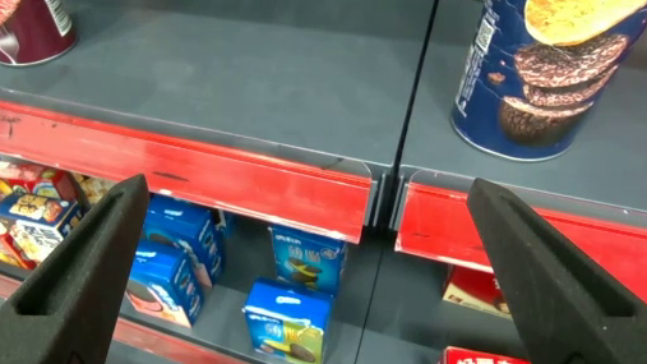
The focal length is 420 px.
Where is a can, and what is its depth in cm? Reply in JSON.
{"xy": [565, 19], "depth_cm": 16.9}
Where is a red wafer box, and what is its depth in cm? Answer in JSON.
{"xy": [9, 178], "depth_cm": 70.8}
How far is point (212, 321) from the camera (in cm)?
59.2
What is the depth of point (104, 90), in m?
0.300
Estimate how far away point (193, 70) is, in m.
0.309
